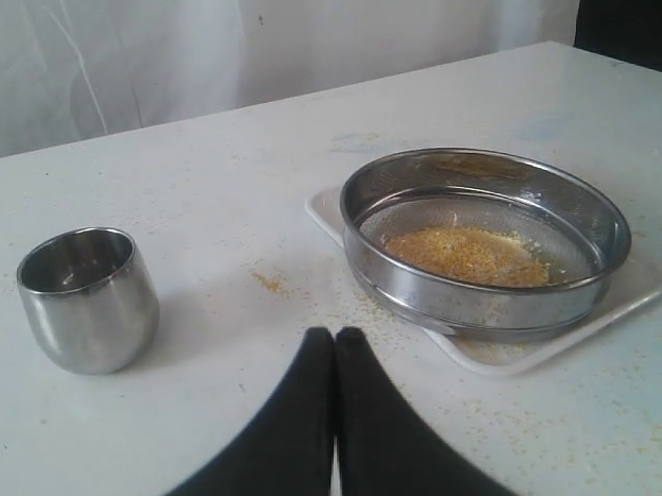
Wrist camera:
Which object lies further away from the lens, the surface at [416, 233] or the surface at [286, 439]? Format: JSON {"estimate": "surface at [416, 233]"}
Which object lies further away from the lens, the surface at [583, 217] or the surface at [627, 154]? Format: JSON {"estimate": "surface at [627, 154]"}
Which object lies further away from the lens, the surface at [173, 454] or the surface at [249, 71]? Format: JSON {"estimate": "surface at [249, 71]"}
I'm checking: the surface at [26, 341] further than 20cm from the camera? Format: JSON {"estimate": true}
